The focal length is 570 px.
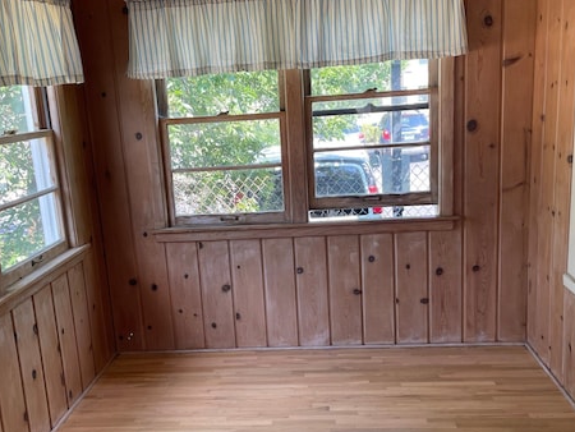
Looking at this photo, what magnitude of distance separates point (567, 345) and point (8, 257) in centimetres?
254

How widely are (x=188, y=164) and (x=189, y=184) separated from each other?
0.12m

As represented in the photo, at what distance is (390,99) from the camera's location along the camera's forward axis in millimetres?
3009

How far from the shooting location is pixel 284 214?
10.4ft

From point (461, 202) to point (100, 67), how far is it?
2.07m

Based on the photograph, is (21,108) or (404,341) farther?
(404,341)

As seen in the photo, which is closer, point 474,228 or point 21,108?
point 21,108

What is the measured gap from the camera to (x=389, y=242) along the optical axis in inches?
125

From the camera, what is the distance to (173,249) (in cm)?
326

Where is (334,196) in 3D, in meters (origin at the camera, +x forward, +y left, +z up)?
(3.15, -0.26, 0.11)

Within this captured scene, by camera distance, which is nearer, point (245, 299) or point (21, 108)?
point (21, 108)

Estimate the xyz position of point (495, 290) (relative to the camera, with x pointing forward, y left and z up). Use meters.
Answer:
(3.20, -1.16, -0.42)

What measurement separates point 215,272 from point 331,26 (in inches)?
58.1

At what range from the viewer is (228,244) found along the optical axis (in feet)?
10.6

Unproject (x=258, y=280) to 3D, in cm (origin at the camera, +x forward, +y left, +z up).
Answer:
(326, 16, -37)

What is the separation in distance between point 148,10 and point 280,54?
699 millimetres

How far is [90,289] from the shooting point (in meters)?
3.11

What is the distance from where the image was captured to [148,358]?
332cm

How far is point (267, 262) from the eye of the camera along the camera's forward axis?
3.24 metres

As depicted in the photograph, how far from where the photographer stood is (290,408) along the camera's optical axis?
2.72m

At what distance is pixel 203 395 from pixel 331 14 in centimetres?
200
